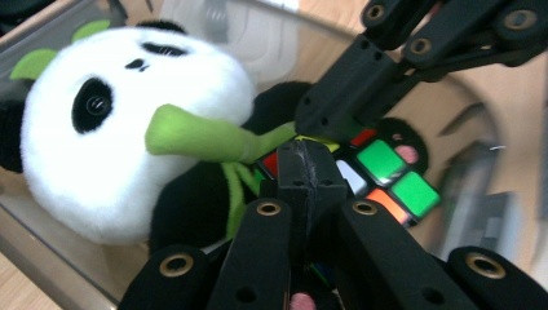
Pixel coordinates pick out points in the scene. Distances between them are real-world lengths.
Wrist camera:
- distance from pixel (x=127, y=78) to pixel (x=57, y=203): 66 millimeters
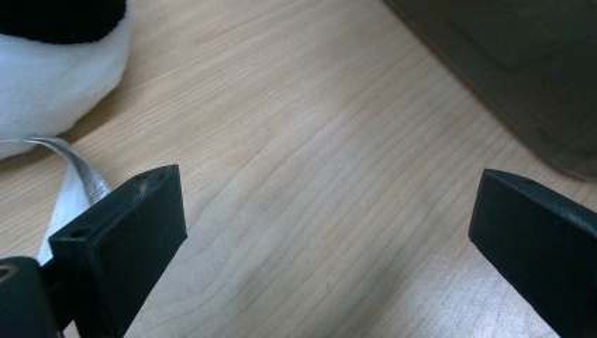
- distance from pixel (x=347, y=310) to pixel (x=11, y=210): 161 millimeters
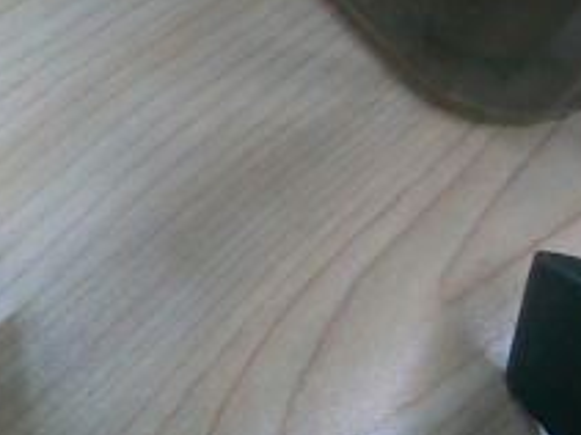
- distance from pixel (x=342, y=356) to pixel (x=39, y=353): 50 millimeters
